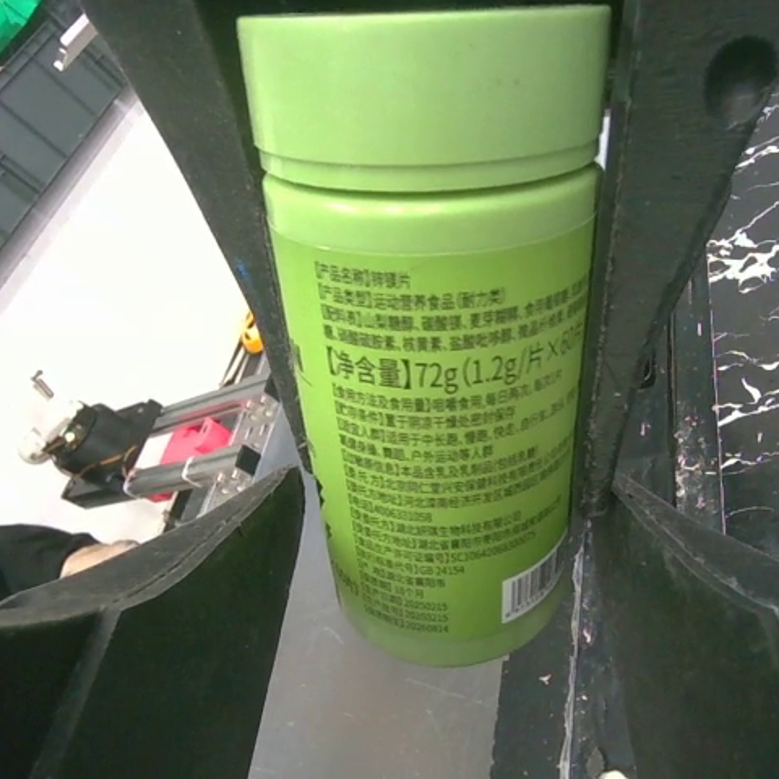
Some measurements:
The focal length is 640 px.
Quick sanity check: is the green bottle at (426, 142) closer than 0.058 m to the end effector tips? no
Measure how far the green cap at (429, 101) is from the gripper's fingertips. about 3.8 in
